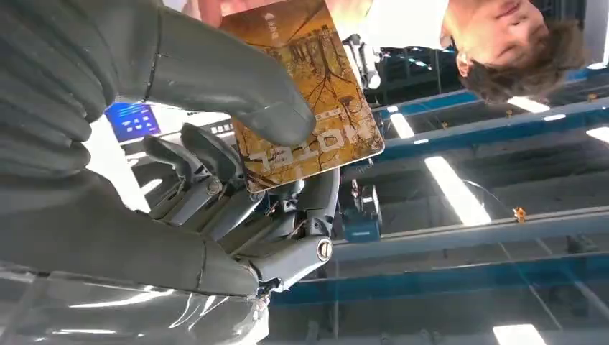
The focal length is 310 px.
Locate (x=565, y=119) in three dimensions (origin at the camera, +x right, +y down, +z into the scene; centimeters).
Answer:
(306.5, -64.9, 361.9)

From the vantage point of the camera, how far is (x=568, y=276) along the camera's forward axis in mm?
1905

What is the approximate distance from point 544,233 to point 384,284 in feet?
3.728

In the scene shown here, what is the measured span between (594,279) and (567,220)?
0.370m

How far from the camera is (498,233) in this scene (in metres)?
2.156

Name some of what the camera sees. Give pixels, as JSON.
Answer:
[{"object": "card", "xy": [310, 94]}]

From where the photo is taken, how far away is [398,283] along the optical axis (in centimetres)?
213.9

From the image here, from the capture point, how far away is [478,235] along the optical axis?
2187 mm

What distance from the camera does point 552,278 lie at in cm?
192.9

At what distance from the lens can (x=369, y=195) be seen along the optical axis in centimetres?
220.4

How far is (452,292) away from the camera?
2092 mm

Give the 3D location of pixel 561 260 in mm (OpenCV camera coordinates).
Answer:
(1565, 524, 1878)

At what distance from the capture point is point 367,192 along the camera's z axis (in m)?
2.224
